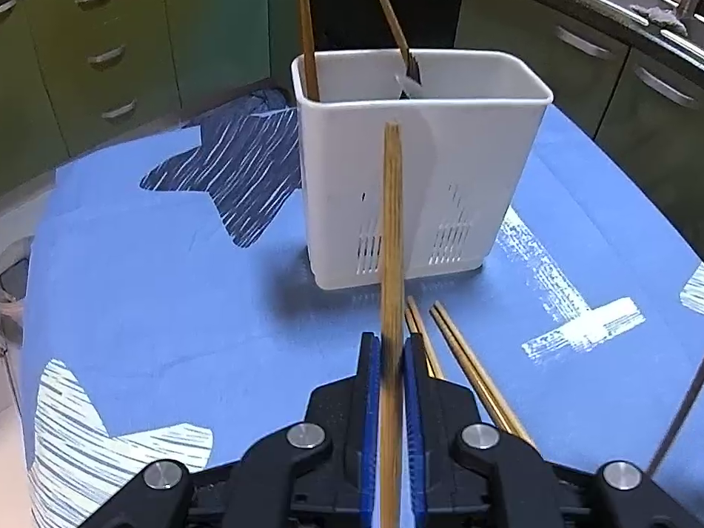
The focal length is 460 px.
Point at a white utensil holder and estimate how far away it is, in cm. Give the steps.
Position in the image: (420, 166)
Opposite edges: (301, 173), (530, 152)
Apparent size = sqrt((530 - 301)**2 + (173 - 152)**2) = 230 px
Actual size ~ 13.6 cm
Depth = focal length * actual size / apparent size = 460 * 13.6 / 230 = 27.2 cm
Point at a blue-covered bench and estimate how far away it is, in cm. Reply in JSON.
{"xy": [157, 285], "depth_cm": 31.5}
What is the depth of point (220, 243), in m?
0.350
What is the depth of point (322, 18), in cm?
133.8
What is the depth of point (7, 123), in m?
1.063
